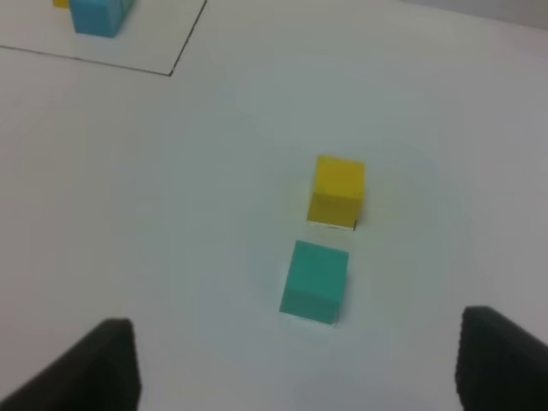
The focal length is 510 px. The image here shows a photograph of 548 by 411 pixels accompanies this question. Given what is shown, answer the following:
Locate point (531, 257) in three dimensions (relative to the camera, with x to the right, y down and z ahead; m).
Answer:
(0.215, 0.040, 0.433)

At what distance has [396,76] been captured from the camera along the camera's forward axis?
0.577m

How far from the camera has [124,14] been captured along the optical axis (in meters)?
0.576

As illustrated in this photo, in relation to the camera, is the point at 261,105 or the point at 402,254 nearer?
the point at 402,254

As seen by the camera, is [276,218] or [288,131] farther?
[288,131]

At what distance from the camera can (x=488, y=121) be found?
0.541 m

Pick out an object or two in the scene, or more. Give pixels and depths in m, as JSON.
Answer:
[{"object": "teal-green", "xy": [314, 279], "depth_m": 0.357}]

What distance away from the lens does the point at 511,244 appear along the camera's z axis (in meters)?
0.439

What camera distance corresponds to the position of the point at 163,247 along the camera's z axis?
40.6cm

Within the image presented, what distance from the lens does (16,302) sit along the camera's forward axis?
0.365m

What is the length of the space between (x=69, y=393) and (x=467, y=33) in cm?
67.2

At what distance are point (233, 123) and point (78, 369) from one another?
0.425m

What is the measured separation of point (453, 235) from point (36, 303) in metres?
0.331

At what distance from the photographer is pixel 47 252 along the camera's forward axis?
39.3 centimetres

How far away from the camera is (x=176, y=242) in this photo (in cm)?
41.0

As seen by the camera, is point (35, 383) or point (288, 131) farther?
point (288, 131)

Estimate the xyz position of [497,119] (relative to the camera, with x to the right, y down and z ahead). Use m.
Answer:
(0.236, -0.094, 0.545)

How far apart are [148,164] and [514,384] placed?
402mm
